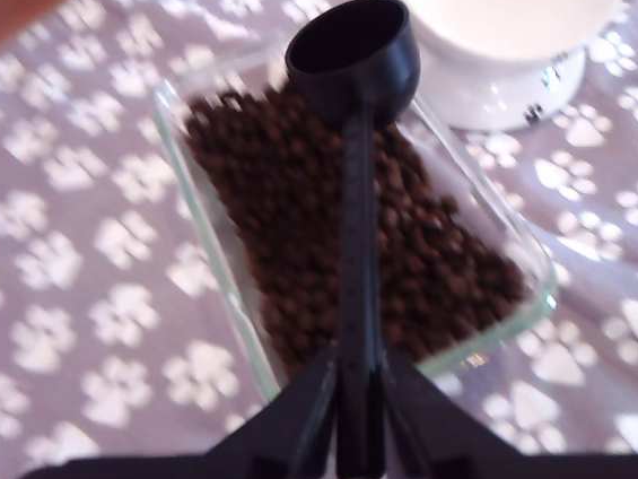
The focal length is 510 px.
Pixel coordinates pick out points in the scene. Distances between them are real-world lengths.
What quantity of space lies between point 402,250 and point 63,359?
175 millimetres

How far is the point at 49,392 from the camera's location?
25.0cm

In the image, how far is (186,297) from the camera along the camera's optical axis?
26.8cm

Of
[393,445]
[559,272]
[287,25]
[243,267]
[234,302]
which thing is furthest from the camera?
[287,25]

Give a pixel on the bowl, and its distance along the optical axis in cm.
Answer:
(503, 35), 26.0 cm

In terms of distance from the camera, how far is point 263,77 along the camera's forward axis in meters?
0.275

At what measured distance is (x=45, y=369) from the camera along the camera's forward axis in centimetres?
25.6

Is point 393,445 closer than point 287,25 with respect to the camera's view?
Yes

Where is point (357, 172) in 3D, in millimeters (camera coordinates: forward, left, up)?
(141, -11, 19)

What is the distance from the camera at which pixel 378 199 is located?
0.235 m

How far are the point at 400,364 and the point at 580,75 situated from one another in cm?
27.6

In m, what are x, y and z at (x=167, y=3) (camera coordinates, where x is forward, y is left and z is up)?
(0.384, 0.111, 0.173)

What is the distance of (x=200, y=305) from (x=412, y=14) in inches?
7.26

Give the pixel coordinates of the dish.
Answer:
[208, 238]

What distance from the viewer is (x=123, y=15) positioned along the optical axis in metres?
0.384

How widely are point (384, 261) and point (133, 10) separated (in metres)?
0.294

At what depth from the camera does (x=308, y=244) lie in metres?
0.231

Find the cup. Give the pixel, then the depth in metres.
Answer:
(352, 51), 0.191 metres

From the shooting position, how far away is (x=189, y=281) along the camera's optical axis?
0.272 m

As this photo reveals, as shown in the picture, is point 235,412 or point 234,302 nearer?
point 234,302
